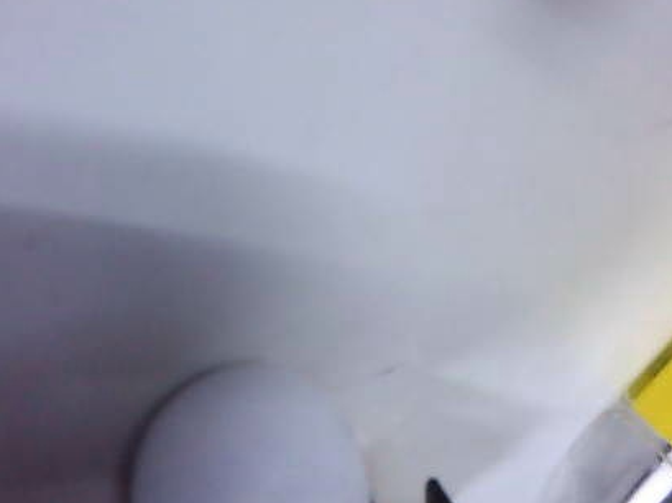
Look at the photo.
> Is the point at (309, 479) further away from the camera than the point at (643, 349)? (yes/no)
no
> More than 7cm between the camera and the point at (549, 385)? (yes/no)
yes
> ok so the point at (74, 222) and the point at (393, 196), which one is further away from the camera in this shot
the point at (393, 196)
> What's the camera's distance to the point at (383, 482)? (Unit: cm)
14.5cm
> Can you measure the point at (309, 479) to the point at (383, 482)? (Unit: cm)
6.2cm
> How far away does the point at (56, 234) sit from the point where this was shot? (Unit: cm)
7.4cm
